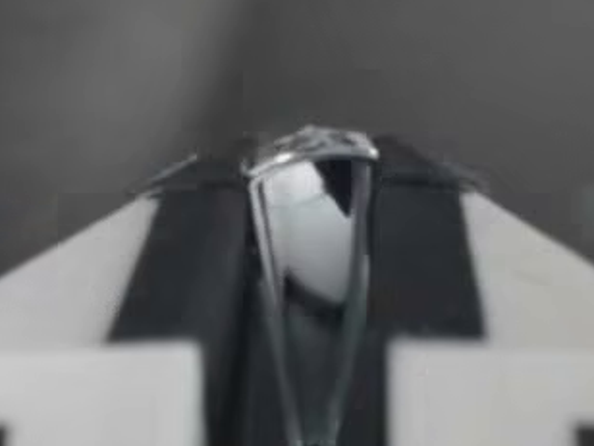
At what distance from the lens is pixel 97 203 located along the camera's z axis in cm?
39.0

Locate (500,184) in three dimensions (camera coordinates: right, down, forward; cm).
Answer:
(8.5, -1.6, 51.6)

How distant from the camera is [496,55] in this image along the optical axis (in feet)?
1.734

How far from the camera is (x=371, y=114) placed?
1.557 feet

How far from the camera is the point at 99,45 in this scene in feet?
1.315

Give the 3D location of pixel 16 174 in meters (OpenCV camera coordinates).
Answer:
(-0.085, -0.015, 0.374)

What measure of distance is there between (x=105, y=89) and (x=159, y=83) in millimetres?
22

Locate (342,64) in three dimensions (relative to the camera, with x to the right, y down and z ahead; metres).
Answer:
(0.017, -0.061, 0.469)

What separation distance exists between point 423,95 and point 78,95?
15.9 centimetres

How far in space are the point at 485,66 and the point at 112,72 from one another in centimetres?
18.6

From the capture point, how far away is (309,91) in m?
0.456

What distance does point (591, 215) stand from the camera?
553mm

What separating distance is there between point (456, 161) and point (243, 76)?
108 millimetres

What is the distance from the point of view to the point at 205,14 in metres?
0.432

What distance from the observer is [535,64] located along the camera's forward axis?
54.5 cm

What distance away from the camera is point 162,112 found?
0.412 metres
